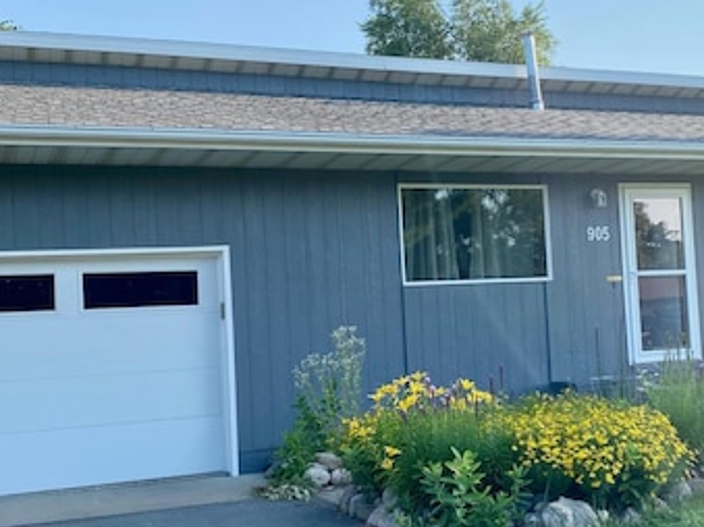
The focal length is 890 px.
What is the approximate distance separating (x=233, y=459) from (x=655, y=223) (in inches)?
196

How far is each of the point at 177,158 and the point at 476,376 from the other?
11.1ft

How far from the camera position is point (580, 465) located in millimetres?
5112

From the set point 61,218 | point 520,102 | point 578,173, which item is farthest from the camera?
point 520,102

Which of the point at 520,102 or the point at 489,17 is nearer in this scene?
the point at 520,102

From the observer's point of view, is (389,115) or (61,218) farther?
(389,115)

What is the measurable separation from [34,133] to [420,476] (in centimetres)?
381

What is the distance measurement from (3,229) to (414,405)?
368 centimetres

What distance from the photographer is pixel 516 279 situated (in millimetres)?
8675

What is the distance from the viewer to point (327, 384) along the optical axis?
293 inches

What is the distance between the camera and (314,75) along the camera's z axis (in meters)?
10.1

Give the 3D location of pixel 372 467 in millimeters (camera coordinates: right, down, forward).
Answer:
(140, 1332, 5728)

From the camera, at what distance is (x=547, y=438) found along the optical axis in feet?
17.1

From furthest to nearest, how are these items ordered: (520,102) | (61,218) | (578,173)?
(520,102) → (578,173) → (61,218)

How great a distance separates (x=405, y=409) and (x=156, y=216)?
3058mm

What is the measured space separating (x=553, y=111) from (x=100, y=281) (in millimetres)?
5576

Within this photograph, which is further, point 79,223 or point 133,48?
point 133,48

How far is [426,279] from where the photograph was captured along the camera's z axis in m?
8.42

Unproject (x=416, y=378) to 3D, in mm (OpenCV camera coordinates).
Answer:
(470, 834, 6359)

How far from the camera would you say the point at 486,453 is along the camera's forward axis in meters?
5.24

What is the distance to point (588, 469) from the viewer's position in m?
5.06

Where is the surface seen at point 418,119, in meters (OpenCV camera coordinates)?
(0.66, -1.42, 8.73)

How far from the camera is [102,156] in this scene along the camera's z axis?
288 inches
